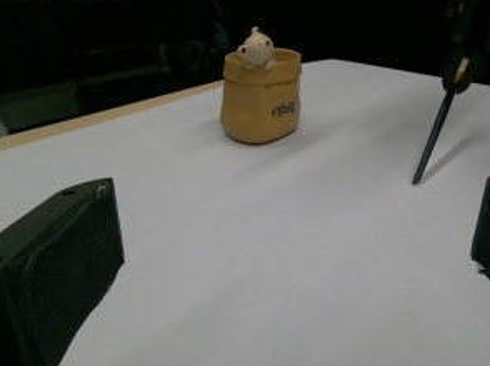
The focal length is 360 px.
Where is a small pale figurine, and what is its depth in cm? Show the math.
Location: (255, 52)
Endpoints: (239, 48), (272, 48)
Apparent span = 272 − 239 = 33 px
Real span ≈ 2.9 cm
Depth = focal length × real span / apparent span = 360 × 2.9 / 33 = 31.6 cm
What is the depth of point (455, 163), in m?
0.325
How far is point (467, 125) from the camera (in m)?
0.404
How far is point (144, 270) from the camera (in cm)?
21.3
